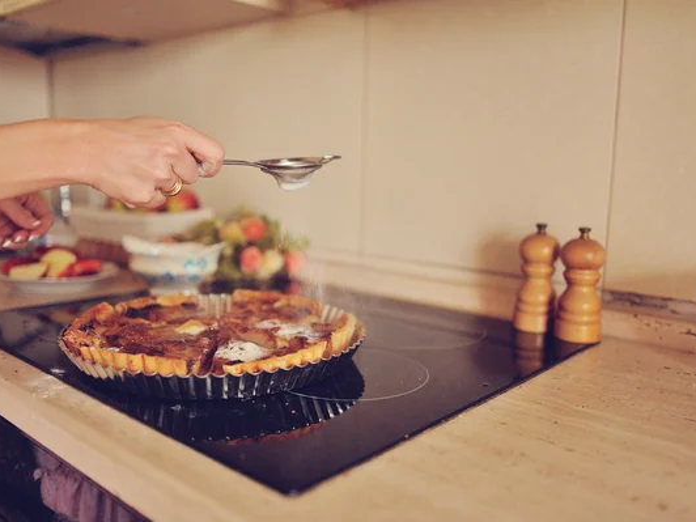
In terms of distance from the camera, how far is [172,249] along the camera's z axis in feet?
4.10

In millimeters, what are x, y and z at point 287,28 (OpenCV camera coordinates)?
(-134, -512, 1372)

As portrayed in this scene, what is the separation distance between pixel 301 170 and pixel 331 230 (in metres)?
0.50

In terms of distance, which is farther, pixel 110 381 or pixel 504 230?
pixel 504 230

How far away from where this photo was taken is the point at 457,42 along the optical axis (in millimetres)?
1087

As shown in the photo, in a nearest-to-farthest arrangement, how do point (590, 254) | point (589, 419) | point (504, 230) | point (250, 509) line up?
point (250, 509), point (589, 419), point (590, 254), point (504, 230)

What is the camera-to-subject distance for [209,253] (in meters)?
1.28

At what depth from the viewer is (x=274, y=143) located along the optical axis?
1444 millimetres

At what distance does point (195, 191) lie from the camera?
1.67m

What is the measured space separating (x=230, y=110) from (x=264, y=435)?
1.11 metres

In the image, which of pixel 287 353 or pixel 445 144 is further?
pixel 445 144

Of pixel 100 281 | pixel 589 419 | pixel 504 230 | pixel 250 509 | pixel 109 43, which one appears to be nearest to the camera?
pixel 250 509

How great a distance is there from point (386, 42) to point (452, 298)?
1.65ft

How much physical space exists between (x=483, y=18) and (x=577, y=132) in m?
0.26

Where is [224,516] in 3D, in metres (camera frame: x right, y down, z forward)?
(-0.09, 0.18, 0.44)

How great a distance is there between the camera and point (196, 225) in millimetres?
1375

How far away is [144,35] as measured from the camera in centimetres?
158

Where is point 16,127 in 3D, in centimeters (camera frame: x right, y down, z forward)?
(-36, -14, 67)

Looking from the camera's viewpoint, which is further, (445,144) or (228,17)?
(228,17)

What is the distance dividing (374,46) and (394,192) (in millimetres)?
286

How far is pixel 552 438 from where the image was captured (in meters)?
0.58

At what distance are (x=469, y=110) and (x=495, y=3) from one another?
6.9 inches

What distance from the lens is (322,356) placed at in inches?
27.8
